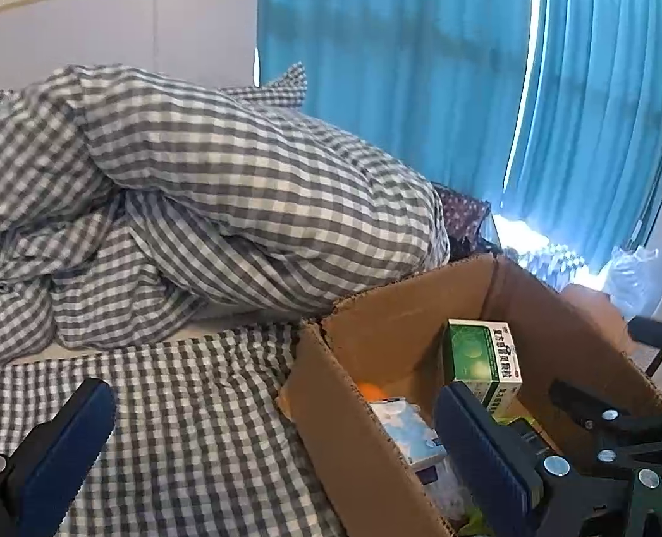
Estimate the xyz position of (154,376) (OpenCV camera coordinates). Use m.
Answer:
(-0.210, 0.131, 0.424)

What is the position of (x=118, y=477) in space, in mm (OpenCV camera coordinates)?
(-208, 216, 312)

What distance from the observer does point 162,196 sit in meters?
0.390

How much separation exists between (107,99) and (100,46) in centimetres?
92.1

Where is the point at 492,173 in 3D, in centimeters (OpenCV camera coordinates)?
(95.4, -54.6, 210.2)

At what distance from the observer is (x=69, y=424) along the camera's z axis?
7.5 centimetres

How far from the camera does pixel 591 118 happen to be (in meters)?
1.609

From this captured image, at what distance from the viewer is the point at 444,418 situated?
109 millimetres

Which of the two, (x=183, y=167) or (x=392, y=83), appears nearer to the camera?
(x=183, y=167)

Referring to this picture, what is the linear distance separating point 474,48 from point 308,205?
5.847 ft

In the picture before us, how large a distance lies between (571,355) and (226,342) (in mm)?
409

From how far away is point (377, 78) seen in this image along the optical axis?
1479 mm

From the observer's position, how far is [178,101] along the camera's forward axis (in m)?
0.310

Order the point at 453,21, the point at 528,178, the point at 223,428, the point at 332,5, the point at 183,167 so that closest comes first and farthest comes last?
the point at 183,167 < the point at 223,428 < the point at 332,5 < the point at 453,21 < the point at 528,178

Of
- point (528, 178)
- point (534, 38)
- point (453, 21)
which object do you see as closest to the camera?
point (453, 21)

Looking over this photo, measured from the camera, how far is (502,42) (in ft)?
5.334

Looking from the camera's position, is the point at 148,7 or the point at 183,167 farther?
the point at 148,7

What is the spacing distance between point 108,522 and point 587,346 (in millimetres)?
500

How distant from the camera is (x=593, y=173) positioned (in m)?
1.694

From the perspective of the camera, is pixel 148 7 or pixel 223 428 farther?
pixel 148 7

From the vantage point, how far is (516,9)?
1.533 m

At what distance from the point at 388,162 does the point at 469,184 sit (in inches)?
71.96

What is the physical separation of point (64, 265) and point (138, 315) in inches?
4.51
